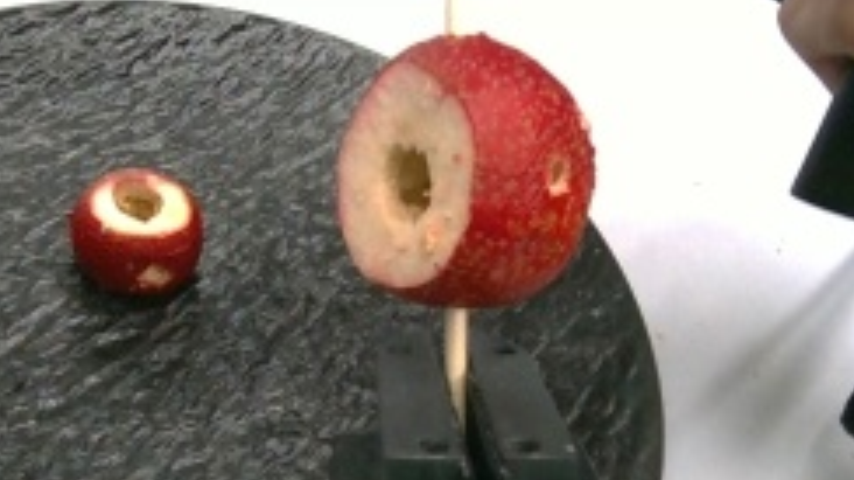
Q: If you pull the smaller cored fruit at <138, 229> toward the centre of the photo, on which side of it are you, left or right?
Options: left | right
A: right
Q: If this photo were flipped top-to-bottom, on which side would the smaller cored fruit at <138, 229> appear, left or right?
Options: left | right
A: left
